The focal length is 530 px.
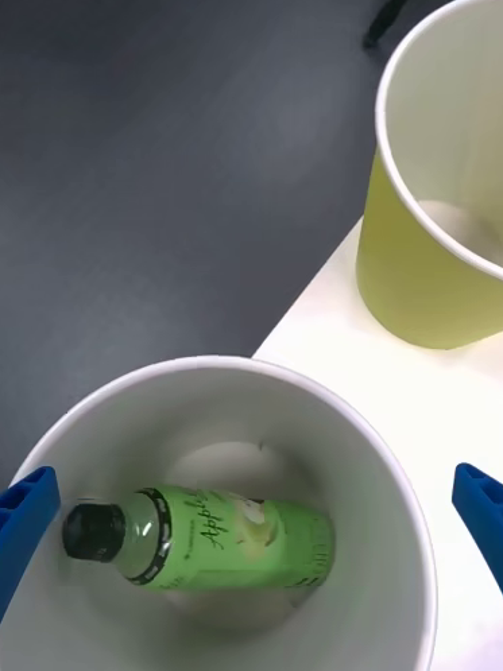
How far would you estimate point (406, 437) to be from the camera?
0.480m

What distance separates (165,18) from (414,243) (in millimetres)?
1581

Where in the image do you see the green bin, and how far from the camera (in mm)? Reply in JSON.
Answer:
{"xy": [476, 166], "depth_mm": 474}

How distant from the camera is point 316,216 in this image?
1.404 m

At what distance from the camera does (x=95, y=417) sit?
271 millimetres

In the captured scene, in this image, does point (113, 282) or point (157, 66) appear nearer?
point (113, 282)

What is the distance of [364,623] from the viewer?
0.306 metres

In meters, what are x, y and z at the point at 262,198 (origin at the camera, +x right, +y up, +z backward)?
(0.029, 0.366, -1.415)

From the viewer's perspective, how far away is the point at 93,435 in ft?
0.940

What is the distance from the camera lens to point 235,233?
138.8 cm

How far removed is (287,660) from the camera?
35.1 cm

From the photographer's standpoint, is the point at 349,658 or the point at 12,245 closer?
the point at 349,658

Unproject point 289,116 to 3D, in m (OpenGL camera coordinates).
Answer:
(0.107, 0.618, -1.483)

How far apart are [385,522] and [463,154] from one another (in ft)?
1.101

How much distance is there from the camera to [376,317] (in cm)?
50.5

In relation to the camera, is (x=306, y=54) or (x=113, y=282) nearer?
(x=113, y=282)

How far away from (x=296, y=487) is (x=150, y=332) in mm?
916

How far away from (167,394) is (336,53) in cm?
154.6

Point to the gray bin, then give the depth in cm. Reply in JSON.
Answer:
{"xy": [385, 530], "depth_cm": 29.2}
